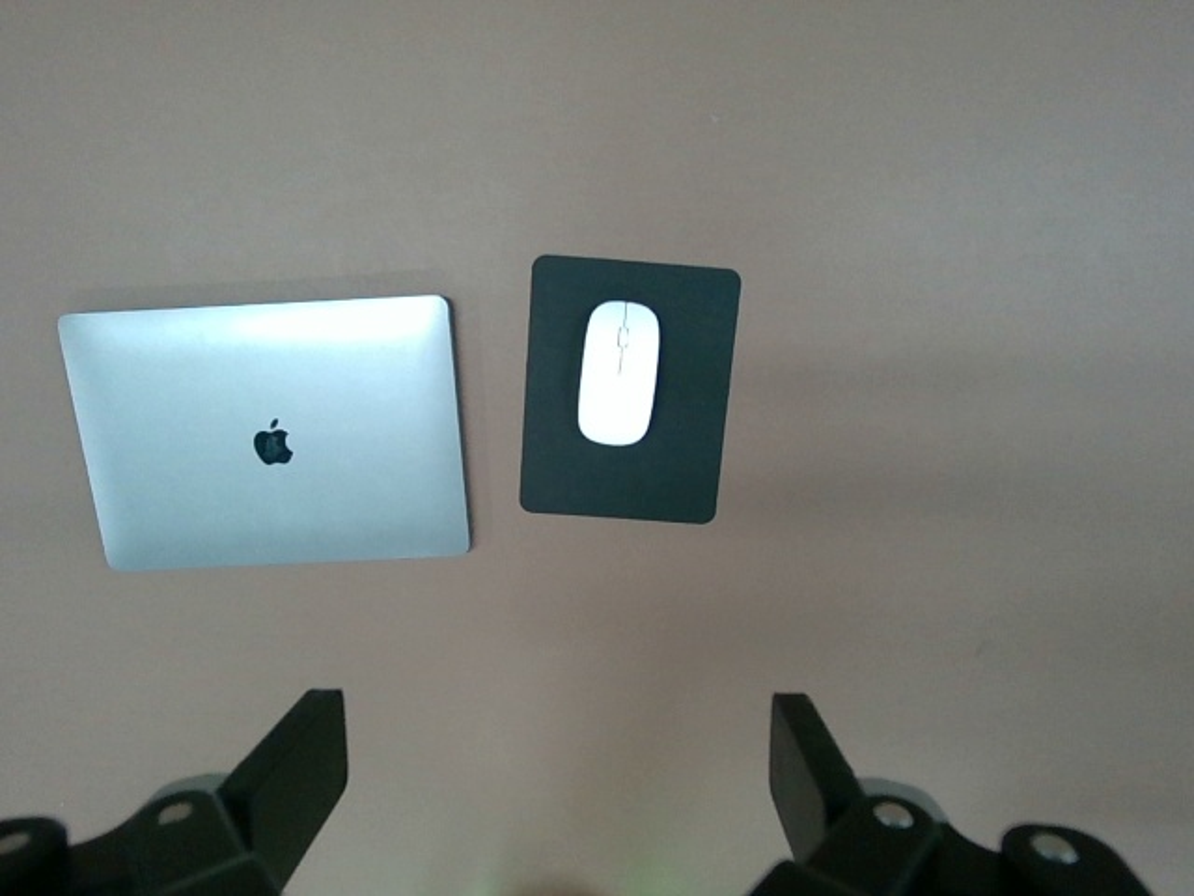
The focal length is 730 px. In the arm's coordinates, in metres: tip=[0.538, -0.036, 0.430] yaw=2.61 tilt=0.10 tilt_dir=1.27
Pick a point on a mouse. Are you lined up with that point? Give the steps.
Mouse: pixel (616, 370)
Spot straight below the gripper: (578, 436)
Error right in the image ≈ 0.031 m
Error up in the image ≈ 0.054 m
Image right, in the arm's axes = (cos(yaw), sin(yaw)) = (cos(2.61), sin(2.61)) = (-0.862, 0.507)
Image up, in the arm's axes = (-sin(yaw), cos(yaw)) = (-0.507, -0.862)
Move = error right × image right + error up × image up = 0.031 × (-0.862, 0.507) + 0.054 × (-0.507, -0.862) = (-0.054, -0.031) m
New position = tip + move = (0.538, -0.036) + (-0.054, -0.031) = (0.484, -0.067) m
Length of the move = √((-0.054)² + (-0.031)²) = 0.062 m
Lined up (within 0.02 m)? 0.062 ≥ 0.02, so no
